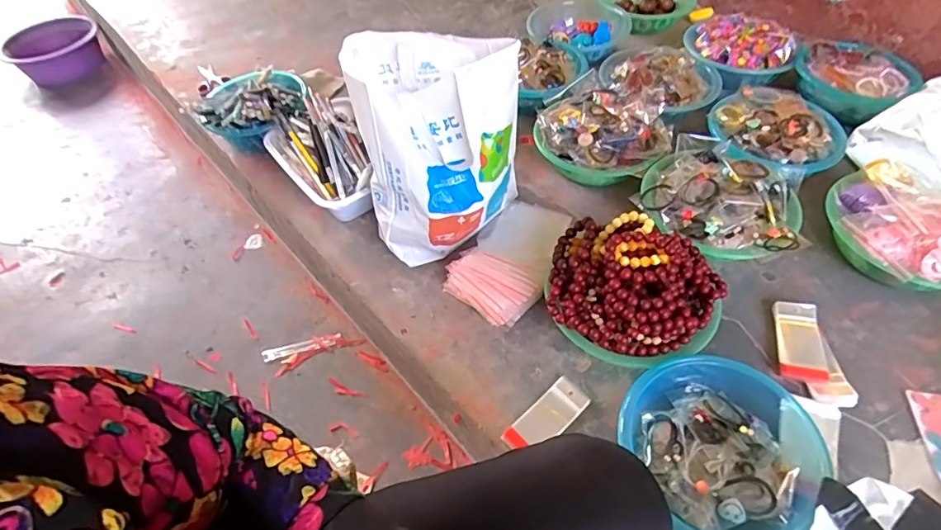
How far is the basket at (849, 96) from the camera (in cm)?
102.6
